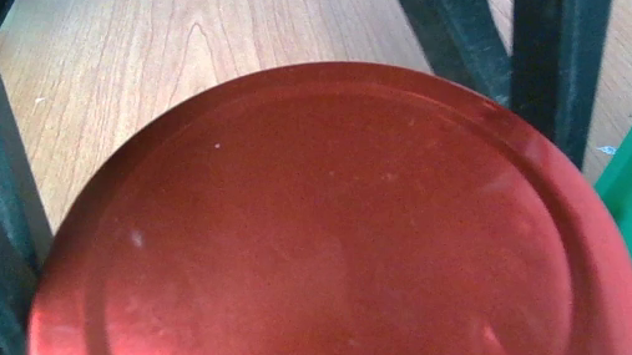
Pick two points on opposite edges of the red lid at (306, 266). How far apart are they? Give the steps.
Real size ~ 6.2 cm
Opposite edges: (47, 266), (631, 266)
Size in the image = 631 - 47 = 584 px
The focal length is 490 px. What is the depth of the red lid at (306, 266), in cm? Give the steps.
Distance = focal length * real size / size in the image = 490 * 6.2 / 584 = 5.2 cm
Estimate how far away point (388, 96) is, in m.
0.066
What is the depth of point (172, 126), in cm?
6.3
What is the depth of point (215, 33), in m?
0.298
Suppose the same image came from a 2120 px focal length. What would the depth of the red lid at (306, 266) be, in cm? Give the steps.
Distance = focal length * real size / size in the image = 2120 * 6.2 / 584 = 22.5 cm
